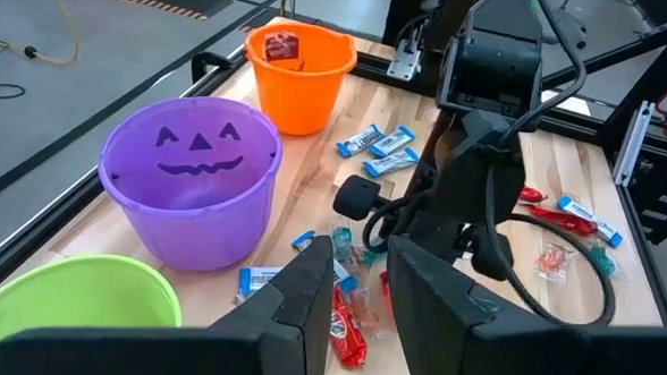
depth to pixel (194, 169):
47.7 centimeters
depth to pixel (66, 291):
29.4 centimeters
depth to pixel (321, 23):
294.5 centimeters
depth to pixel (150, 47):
235.9 centimeters
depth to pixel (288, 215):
49.3 centimeters
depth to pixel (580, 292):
47.0 centimeters
